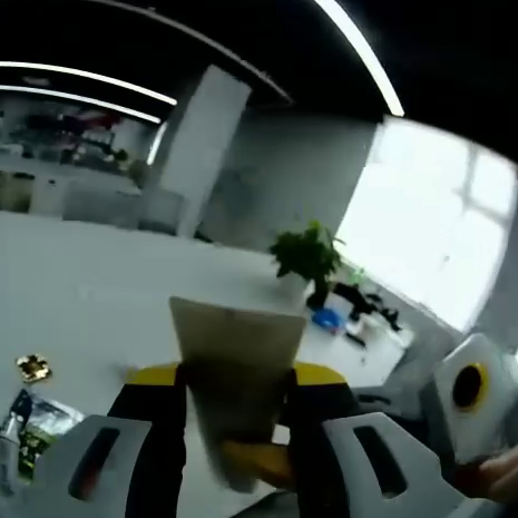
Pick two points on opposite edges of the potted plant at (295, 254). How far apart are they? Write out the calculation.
Physical size ~ 30.0 cm
Opposite edges: (274, 243), (332, 274)
Apparent size = sqrt((332 - 274)**2 + (274 - 243)**2) = 66 px
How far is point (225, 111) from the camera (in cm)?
246.0
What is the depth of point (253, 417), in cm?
9.8
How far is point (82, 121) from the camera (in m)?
3.483
